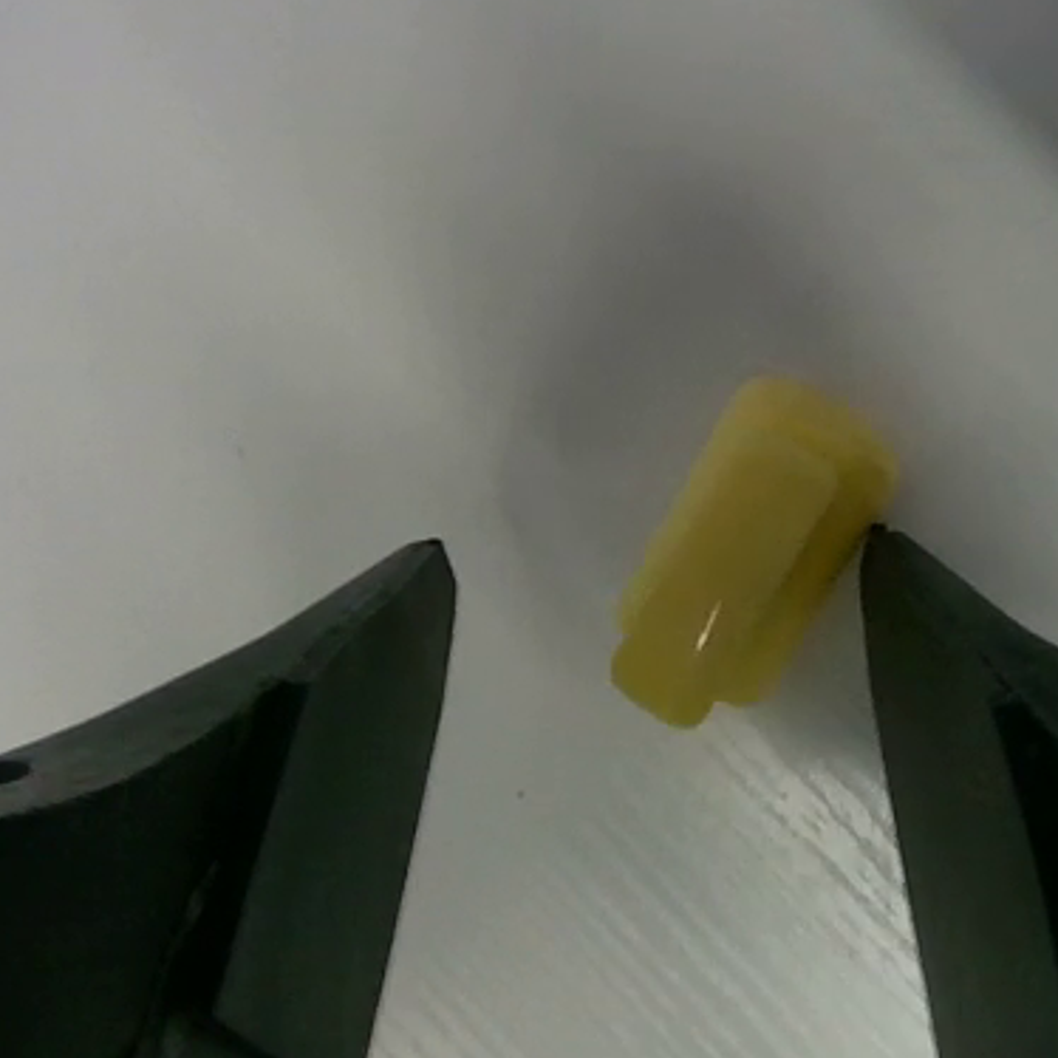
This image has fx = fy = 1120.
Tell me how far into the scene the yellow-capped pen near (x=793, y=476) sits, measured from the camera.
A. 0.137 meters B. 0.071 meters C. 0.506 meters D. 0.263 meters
A
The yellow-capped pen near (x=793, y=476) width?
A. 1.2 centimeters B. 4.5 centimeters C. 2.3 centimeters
C
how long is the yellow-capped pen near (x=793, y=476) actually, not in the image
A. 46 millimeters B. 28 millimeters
A
